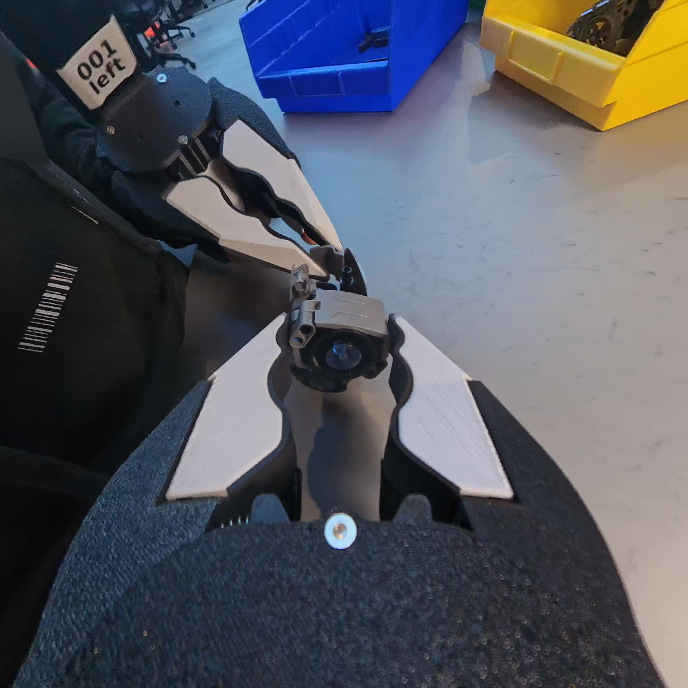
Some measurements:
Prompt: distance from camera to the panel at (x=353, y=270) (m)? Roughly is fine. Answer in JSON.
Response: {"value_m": 0.17}

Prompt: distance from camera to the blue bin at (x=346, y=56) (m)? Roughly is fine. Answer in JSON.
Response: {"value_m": 0.49}

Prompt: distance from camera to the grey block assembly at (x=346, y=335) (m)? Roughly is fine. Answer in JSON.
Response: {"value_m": 0.12}

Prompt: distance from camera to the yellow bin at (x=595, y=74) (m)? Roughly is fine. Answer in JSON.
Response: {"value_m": 0.23}

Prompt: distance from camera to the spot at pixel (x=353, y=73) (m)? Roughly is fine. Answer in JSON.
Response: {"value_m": 0.33}

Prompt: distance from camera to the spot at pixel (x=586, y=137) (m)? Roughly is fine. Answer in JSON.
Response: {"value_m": 0.26}

